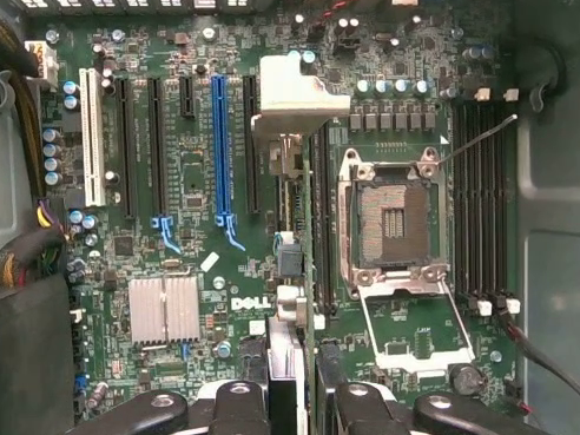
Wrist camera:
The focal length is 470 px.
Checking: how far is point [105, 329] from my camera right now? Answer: 29.9 centimeters
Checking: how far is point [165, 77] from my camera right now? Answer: 30.0 centimeters
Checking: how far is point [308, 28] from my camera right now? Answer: 31.1 centimeters
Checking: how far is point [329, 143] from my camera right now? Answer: 31.5 centimeters
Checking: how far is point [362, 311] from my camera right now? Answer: 32.4 centimeters
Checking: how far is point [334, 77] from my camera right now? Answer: 31.4 centimeters
